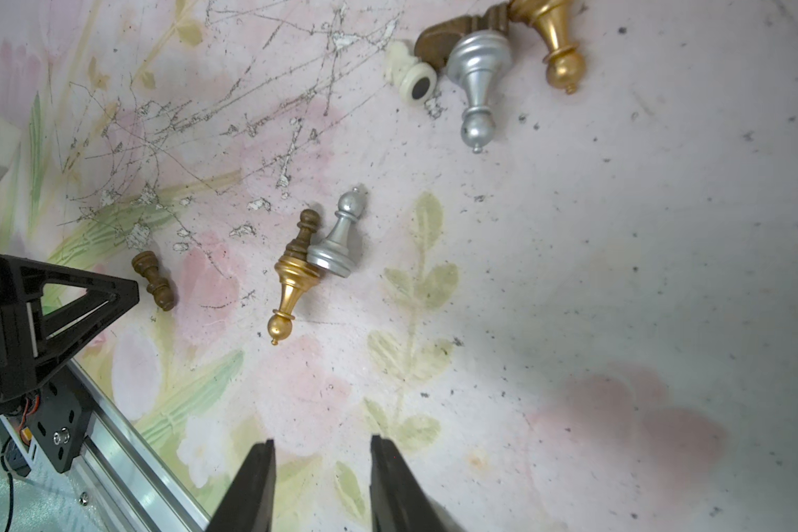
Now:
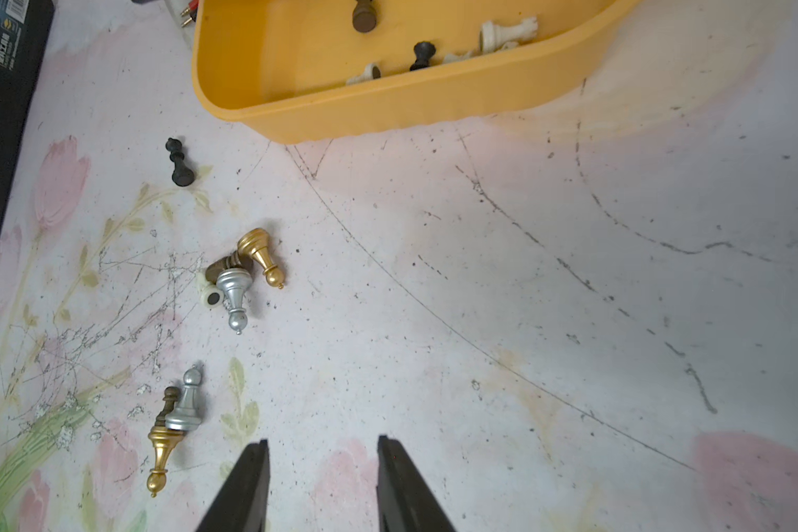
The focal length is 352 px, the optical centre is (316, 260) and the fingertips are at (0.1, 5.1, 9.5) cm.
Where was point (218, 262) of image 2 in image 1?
[446, 23]
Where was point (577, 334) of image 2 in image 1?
out of view
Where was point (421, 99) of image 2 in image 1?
out of view
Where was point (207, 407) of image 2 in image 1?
[363, 253]
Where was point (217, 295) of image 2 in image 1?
[427, 83]
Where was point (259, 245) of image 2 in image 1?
out of view
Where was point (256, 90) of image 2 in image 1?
out of view
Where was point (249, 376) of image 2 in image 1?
[451, 227]
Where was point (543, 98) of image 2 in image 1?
out of view
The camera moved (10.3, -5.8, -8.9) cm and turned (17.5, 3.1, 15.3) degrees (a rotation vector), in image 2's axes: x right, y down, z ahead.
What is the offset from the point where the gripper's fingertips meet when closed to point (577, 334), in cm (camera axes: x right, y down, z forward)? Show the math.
In image 1: out of view, so can't triangulate
Estimated depth ≈ 17.1 cm
Right of the camera ≈ 12.7 cm
Down from the camera ≈ 3.4 cm
Offset = (right, down, depth) - fingertips = (12.7, 3.4, 17.1) - (0.1, 5.1, 9.5) = (12.6, -1.7, 7.6) cm
Would the fingertips close on that exact spot? no
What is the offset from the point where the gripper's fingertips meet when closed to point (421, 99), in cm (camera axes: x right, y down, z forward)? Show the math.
In image 1: out of view, so can't triangulate
Estimated depth ≈ 17.8 cm
Right of the camera ≈ 5.3 cm
Down from the camera ≈ -7.5 cm
Offset = (right, down, depth) - fingertips = (5.3, -7.5, 17.8) - (0.1, 5.1, 9.5) = (5.2, -12.6, 8.3) cm
Would the fingertips close on that exact spot? no
